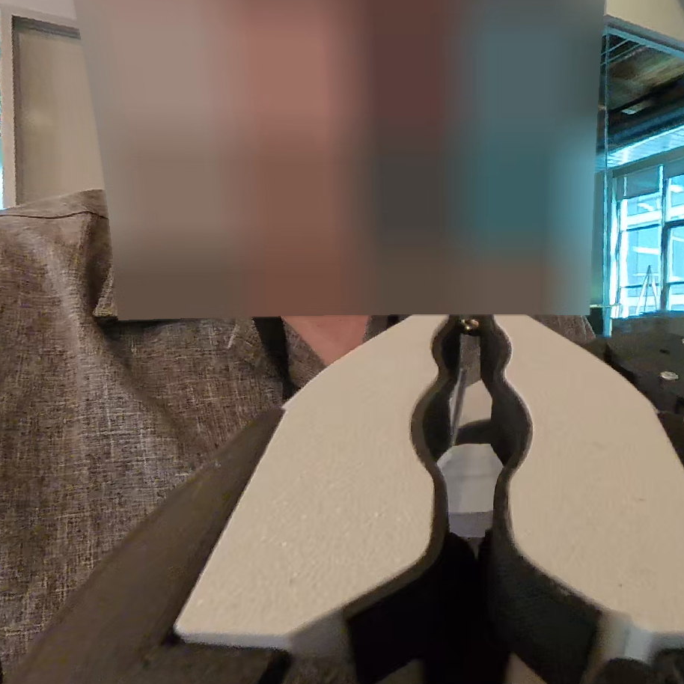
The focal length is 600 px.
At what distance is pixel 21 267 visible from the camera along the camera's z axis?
1.110ft

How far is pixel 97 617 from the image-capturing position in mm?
72

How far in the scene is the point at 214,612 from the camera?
70 mm

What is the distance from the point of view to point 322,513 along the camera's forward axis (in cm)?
7.9

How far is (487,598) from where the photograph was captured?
0.141m

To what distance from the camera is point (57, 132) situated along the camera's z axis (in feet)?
10.120

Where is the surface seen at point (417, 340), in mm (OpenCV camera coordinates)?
(15, 0, 112)

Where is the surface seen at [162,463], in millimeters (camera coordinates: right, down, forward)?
(-79, 58, 306)

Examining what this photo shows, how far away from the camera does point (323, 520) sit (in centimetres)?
7.8

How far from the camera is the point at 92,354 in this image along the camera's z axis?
0.319 meters

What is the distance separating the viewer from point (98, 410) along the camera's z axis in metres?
0.312
